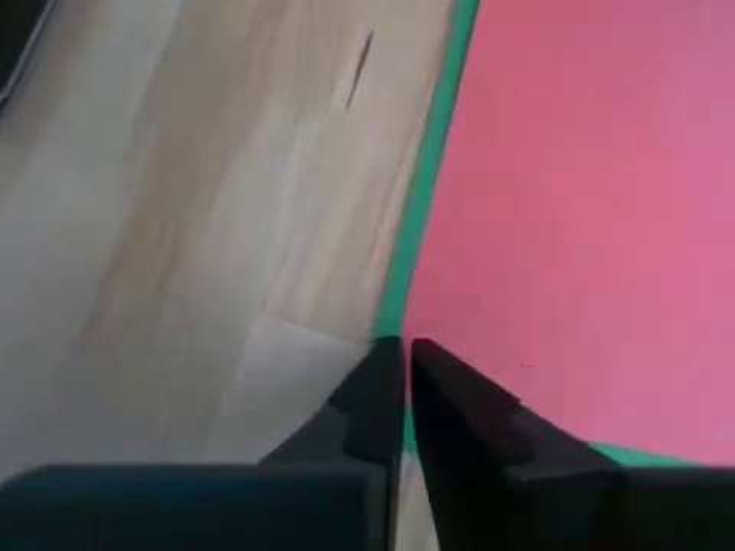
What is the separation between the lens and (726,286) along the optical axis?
0.122m

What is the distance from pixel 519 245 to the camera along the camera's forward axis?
11.2 centimetres

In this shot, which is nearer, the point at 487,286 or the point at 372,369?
the point at 372,369

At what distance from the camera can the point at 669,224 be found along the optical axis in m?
0.120

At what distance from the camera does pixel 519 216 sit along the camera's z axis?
0.369 feet

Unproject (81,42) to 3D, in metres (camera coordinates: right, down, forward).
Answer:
(-0.052, -0.042, 0.089)

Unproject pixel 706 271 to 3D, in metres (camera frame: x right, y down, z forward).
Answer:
(0.083, -0.001, 0.121)

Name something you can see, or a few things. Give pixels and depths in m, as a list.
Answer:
- thin green strip (400, 291): 0.108 m

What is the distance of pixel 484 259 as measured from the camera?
11.0 cm

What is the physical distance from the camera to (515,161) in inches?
4.48

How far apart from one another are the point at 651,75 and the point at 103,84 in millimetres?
124

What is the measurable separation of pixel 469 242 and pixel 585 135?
40 mm

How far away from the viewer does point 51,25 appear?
0.087 metres

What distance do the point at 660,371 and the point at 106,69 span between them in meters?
0.134

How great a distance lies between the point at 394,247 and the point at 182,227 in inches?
1.72

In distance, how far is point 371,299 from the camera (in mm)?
108

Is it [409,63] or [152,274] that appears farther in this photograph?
[409,63]

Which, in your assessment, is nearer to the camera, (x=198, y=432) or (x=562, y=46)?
(x=198, y=432)
